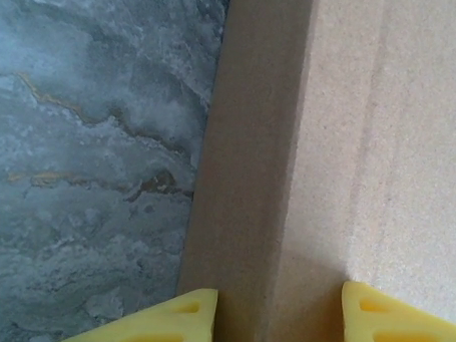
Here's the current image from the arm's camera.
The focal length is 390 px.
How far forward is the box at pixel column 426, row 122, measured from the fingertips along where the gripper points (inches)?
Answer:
Estimated 1.5 in.
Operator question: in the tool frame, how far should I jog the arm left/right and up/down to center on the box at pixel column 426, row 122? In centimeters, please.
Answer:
Move 4.3 cm to the right and 3.4 cm up.
